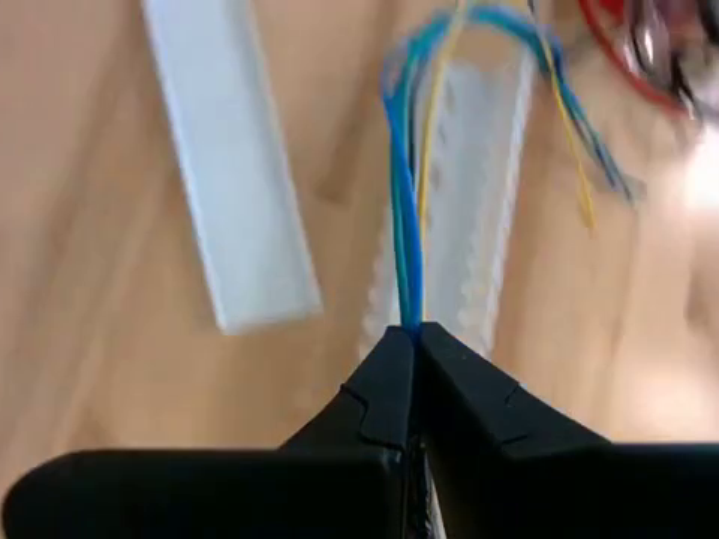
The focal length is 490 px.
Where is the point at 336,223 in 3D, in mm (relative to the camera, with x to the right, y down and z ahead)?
(-12, -24, 261)

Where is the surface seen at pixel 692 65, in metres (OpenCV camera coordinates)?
(0.226, -0.139, 0.316)

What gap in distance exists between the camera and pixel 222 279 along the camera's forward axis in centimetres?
24.6

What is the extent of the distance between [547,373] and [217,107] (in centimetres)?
23.4

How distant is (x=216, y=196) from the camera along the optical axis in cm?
25.0

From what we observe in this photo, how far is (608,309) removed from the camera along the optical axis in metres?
0.292

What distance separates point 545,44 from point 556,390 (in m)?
0.215

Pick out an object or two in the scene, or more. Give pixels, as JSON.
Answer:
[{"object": "white slotted cable duct", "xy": [481, 195]}]

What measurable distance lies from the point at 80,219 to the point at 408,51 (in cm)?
19.4

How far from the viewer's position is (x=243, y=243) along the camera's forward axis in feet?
0.820

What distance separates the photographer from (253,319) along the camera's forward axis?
0.247m

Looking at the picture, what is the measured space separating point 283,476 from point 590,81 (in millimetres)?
342

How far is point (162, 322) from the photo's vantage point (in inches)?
9.36

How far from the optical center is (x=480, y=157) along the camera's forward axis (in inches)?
11.18

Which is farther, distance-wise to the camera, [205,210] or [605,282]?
[605,282]

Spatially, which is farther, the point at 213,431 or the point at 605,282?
the point at 605,282

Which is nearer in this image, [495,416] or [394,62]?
[495,416]

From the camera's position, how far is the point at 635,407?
288 mm
